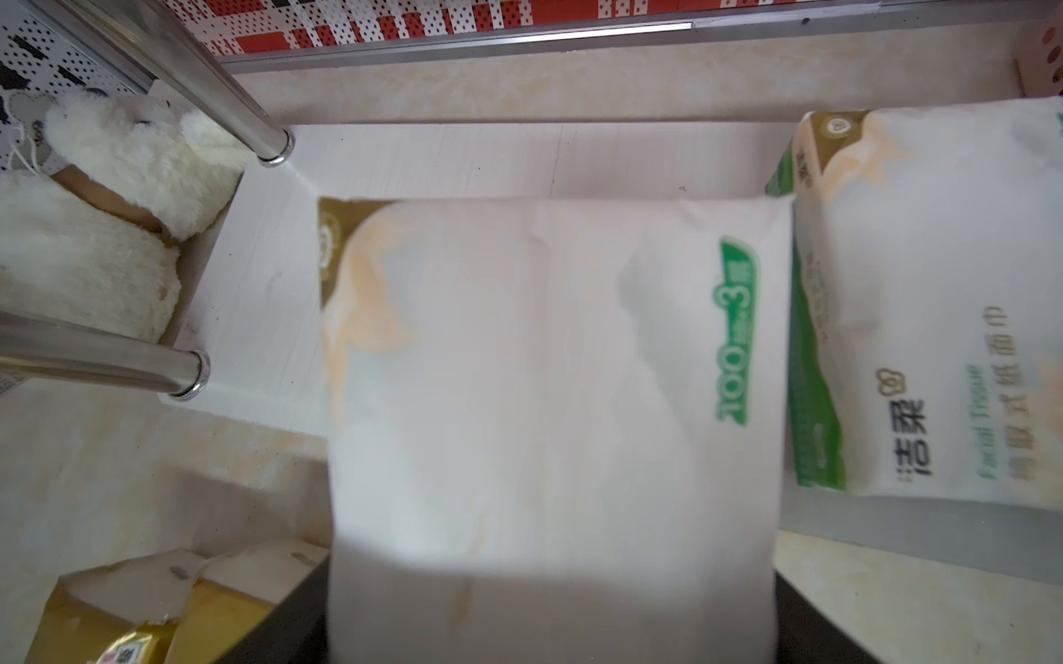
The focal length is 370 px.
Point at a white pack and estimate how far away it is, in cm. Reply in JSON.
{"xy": [928, 330], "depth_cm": 12.0}
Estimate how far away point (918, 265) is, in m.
0.125
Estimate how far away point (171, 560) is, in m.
0.249
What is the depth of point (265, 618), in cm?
6.2
